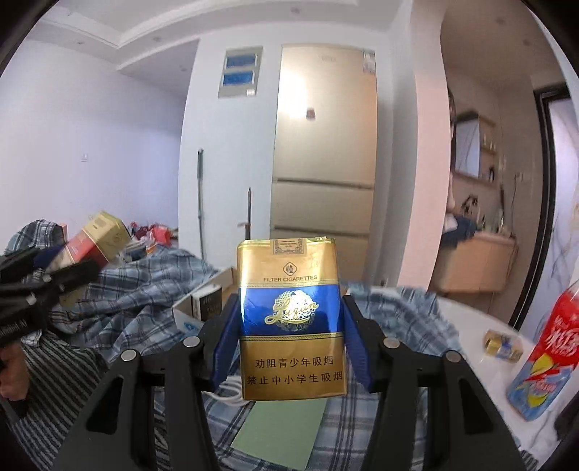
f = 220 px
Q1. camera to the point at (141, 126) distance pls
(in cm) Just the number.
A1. 228.9

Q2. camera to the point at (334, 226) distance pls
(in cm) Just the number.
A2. 110.2

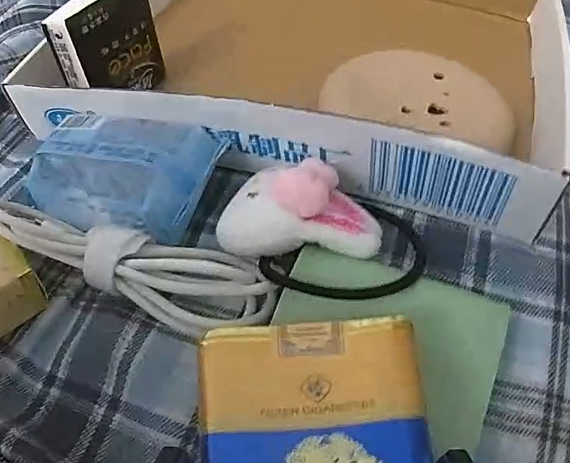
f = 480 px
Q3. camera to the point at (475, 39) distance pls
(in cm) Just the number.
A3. 24.2

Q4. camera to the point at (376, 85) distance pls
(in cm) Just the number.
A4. 19.3

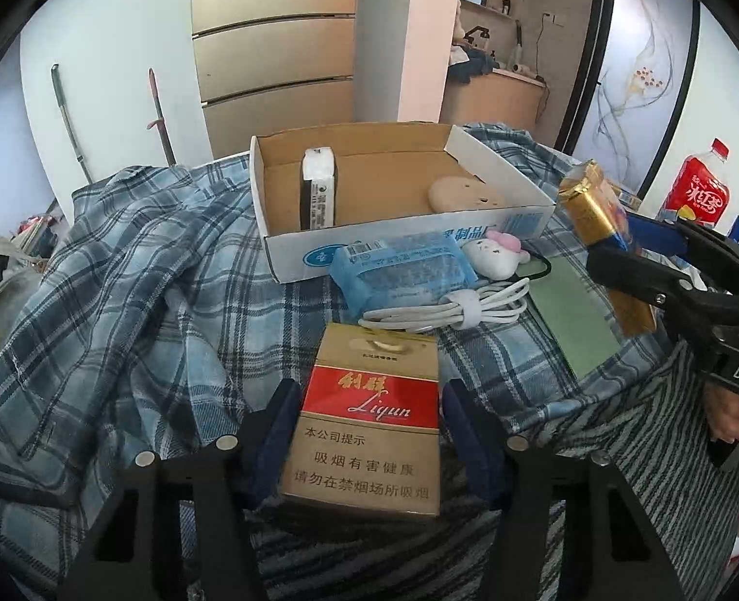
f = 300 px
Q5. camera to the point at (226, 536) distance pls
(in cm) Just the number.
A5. 4.1

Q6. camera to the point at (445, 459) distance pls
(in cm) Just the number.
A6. 11.3

